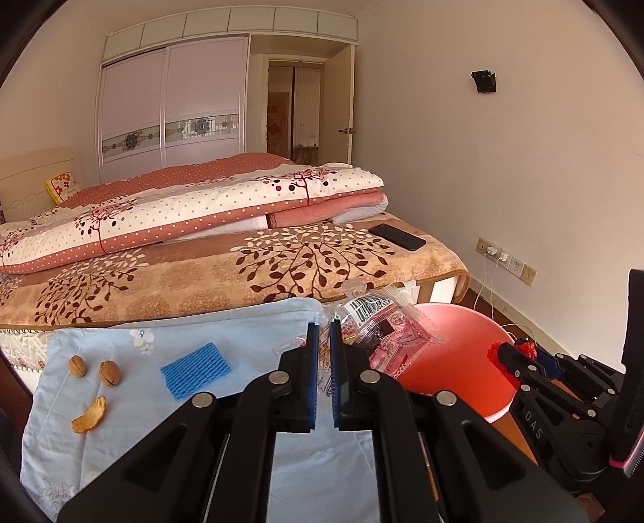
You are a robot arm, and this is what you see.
Measured from the camera, pixel (327, 143) is 9.5 ft away.
Of pixel (211, 73) and pixel (455, 166), the lower depth value goes to pixel (455, 166).
Between pixel (443, 155) and pixel (400, 106), the one lying at greater depth is pixel (400, 106).
The nearer to the camera, of pixel (257, 158) and pixel (141, 423), is pixel (141, 423).
